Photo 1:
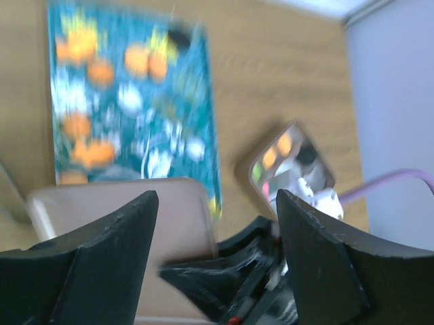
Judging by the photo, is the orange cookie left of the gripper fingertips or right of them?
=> Left
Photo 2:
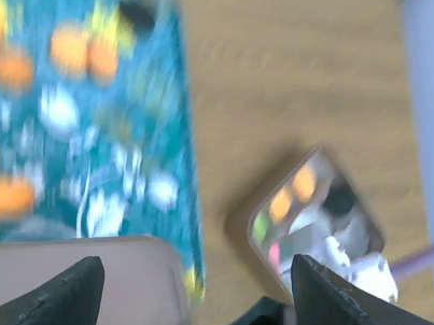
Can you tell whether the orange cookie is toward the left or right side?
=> Left
